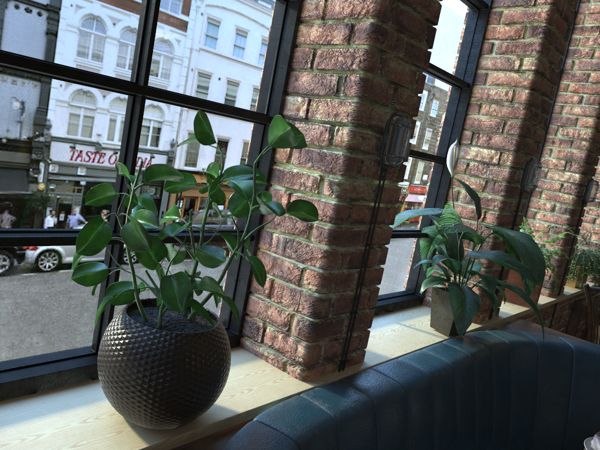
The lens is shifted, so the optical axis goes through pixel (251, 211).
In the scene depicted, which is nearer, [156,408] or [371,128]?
[156,408]

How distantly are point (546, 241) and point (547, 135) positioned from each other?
751 mm

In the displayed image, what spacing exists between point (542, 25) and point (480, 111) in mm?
402

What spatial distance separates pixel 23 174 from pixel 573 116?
3.19 m

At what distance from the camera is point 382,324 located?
6.61ft

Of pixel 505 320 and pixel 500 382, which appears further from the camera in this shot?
pixel 505 320

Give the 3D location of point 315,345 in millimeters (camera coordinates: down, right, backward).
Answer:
(362, 176, -1397)

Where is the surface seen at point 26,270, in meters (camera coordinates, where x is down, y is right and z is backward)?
(0.12, -0.47, -1.08)

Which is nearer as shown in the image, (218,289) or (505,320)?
(218,289)

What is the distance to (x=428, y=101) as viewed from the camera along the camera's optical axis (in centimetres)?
213

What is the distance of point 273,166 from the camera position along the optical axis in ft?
4.84

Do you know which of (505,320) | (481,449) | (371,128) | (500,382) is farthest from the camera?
(505,320)

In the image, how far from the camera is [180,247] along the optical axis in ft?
3.63

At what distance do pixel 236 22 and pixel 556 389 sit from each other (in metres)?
1.97

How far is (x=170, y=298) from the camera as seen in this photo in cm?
92

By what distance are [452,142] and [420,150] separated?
0.25 m

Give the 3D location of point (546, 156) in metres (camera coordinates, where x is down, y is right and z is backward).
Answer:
(-0.34, 1.82, -3.18)

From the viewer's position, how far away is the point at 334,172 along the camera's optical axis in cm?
133

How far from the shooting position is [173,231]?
3.50ft

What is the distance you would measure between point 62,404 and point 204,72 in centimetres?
83

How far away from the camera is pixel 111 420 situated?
1.06 metres

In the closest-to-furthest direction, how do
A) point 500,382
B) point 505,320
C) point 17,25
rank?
point 17,25 < point 500,382 < point 505,320

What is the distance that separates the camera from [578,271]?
3630 millimetres
